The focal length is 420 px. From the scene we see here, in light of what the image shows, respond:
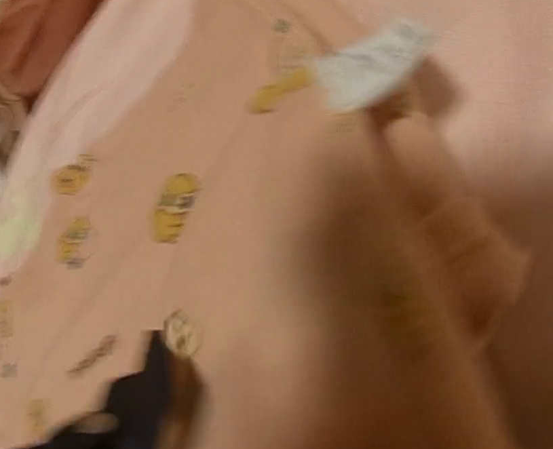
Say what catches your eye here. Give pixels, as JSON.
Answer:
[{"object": "white label", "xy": [376, 64]}]

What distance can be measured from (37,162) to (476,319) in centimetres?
28.9

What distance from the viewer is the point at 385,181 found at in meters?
0.09

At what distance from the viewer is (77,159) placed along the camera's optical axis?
0.715 feet

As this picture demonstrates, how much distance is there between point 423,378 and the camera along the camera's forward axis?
69mm

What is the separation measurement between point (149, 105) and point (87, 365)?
117 millimetres

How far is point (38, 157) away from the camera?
0.859 ft

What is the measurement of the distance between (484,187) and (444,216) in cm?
1.1

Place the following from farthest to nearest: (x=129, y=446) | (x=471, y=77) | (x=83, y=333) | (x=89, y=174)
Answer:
(x=89, y=174) > (x=83, y=333) > (x=471, y=77) > (x=129, y=446)

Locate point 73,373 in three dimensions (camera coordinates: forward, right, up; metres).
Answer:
(0.151, -0.083, -0.063)

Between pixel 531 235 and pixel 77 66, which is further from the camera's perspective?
pixel 77 66

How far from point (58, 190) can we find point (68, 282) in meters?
0.06

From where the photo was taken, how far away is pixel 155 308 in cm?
12.8

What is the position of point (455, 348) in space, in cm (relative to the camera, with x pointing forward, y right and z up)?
(6.9, 3.4, -2.2)

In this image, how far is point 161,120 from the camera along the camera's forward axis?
0.542ft

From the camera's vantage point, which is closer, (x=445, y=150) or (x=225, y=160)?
(x=445, y=150)

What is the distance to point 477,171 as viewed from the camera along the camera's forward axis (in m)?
0.08

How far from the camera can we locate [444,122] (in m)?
0.09
